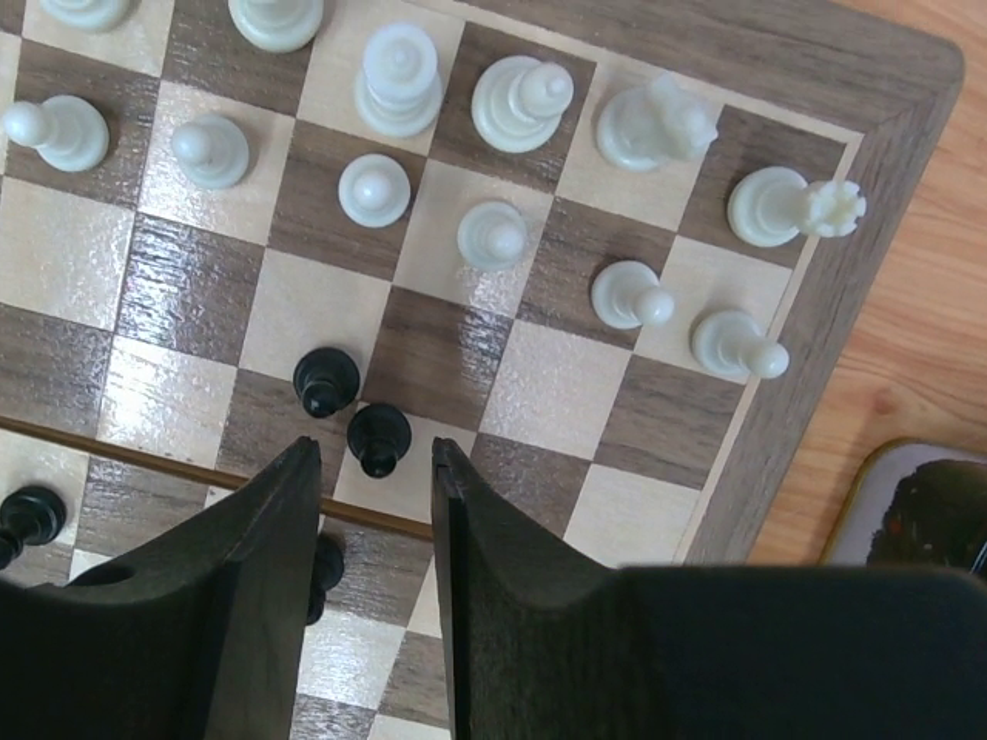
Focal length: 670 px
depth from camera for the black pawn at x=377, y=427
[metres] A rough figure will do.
about 0.16 m
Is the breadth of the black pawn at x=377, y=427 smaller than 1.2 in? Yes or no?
yes
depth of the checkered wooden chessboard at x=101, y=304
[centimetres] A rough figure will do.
about 16 cm
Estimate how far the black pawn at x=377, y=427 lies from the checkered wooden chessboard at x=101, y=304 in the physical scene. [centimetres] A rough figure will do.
about 7 cm
